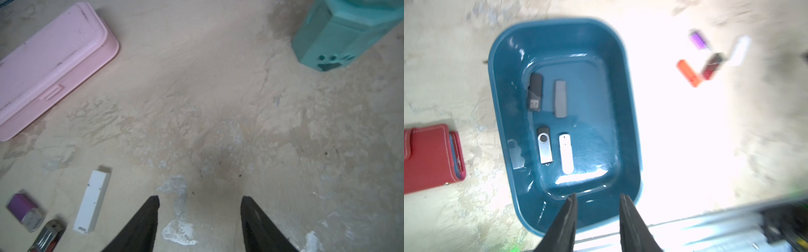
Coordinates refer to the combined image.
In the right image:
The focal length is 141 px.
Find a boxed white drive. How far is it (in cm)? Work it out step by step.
Location: (566, 153)
Endpoints: (563, 134), (569, 173)
Apparent size = √((569 − 563)² + (173 − 134)²) = 39 px
Real size ≈ 6.0 cm
Distance from the camera = focal length × real size / apparent size = 141 × 6.0 / 39 = 21.7 cm
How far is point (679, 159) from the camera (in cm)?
26.7
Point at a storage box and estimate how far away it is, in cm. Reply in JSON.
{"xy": [618, 104], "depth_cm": 22.7}
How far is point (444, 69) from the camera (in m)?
0.201
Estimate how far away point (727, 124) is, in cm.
28.3
